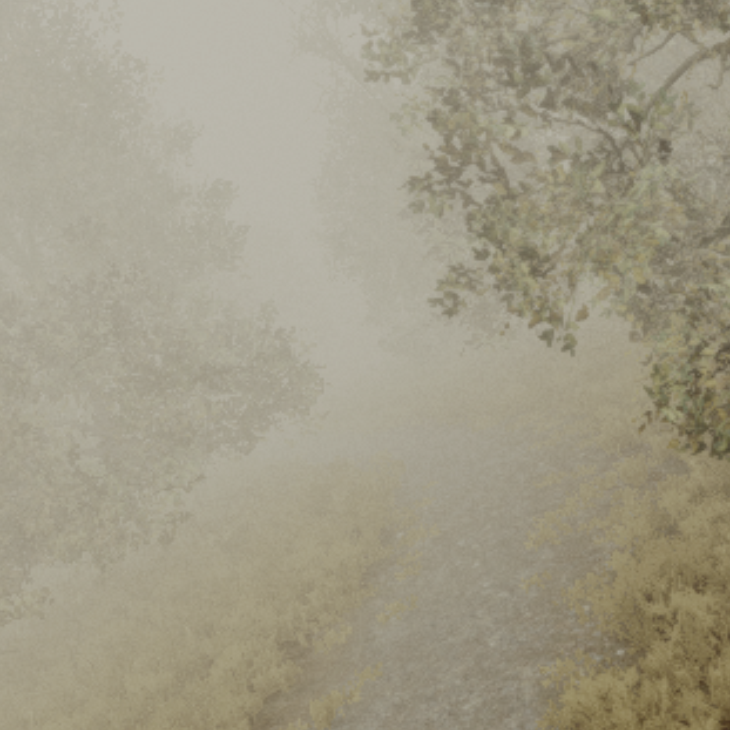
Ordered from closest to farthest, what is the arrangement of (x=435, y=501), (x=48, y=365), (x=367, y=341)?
(x=435, y=501) < (x=48, y=365) < (x=367, y=341)

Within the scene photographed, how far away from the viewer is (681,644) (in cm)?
650

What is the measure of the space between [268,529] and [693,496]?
7998 millimetres

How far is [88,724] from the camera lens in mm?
9396

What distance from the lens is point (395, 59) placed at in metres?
8.63

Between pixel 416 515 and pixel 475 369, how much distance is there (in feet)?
36.6

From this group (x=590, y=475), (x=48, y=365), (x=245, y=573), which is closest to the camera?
(x=590, y=475)

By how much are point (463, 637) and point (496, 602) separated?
71cm

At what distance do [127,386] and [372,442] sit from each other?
9412 mm

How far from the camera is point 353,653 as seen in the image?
30.7 feet

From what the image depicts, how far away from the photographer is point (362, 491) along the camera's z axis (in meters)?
14.5

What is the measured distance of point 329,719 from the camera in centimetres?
806

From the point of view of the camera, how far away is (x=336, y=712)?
26.9 feet

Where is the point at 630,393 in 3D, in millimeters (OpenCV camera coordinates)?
(5113, 514, 14237)

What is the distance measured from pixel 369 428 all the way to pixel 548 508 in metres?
14.0

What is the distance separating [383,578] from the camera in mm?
11379

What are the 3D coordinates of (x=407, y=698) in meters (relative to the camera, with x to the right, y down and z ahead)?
(0.45, 3.36, 7.86)

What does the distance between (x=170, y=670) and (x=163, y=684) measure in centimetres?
65

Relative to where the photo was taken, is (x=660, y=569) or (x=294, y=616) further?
(x=294, y=616)

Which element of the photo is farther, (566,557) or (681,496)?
(566,557)

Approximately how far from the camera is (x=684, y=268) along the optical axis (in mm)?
10018

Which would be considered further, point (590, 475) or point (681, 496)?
point (590, 475)

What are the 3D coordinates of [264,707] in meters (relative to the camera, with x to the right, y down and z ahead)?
(-1.13, 3.92, 8.99)
